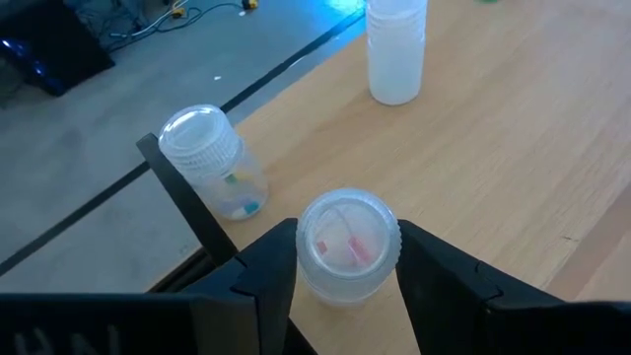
gripper aperture needed for the small whitish medicine bottle at x=202, y=146?
3.2 centimetres

What is the real-world size of the small whitish medicine bottle at x=202, y=146 at its longest?
6.6 centimetres

What distance is the small whitish medicine bottle at x=202, y=146 from the camera at?
13.9 centimetres

